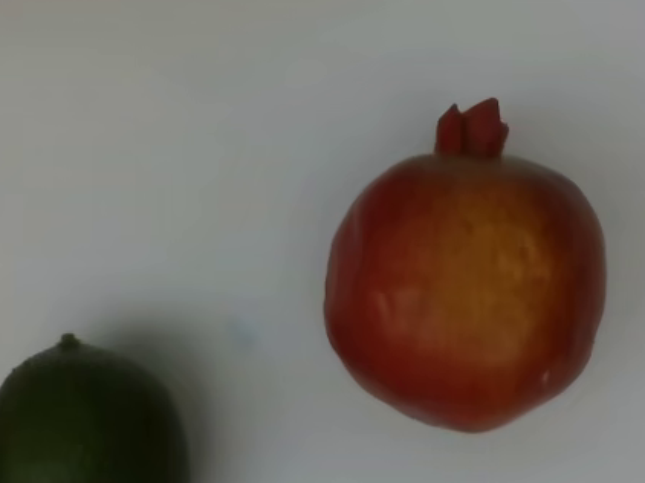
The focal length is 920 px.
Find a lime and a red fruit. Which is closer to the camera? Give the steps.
Lime: pixel (86, 471), depth ≈ 25.7 cm
Red fruit: pixel (465, 295), depth ≈ 23.0 cm
Depths: 23.0 < 25.7
Answer: red fruit
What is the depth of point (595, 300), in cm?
24.2
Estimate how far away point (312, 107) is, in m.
0.308
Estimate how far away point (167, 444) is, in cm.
27.0
